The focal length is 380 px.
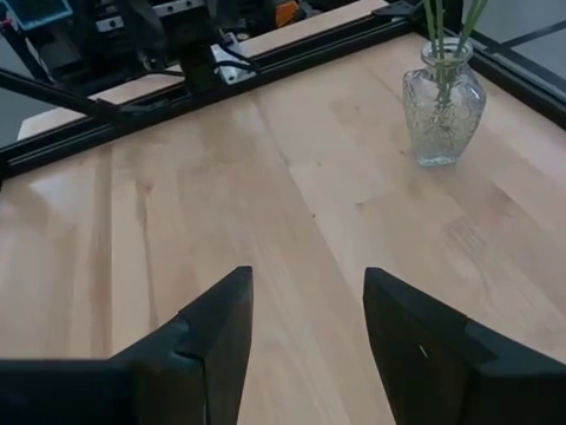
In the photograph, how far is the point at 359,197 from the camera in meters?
0.428

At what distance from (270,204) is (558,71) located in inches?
80.03

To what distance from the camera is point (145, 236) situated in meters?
0.453

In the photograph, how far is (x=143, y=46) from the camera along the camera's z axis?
35.8cm

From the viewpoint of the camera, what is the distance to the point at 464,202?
15.54 inches

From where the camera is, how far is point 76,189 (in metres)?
0.546

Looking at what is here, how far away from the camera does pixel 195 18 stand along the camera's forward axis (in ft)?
1.364

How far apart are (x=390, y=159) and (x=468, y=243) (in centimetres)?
13.9

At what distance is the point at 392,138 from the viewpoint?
48.0 centimetres

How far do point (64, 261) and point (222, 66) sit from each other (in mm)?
379

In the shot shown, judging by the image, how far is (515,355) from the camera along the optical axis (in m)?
0.061

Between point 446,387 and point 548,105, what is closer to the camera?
point 446,387

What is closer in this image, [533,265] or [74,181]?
[533,265]

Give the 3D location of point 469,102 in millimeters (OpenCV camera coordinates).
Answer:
(177, -105, 366)

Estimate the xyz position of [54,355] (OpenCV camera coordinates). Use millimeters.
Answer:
(-226, 142, 369)

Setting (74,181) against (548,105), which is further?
(74,181)

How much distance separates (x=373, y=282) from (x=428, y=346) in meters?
0.030
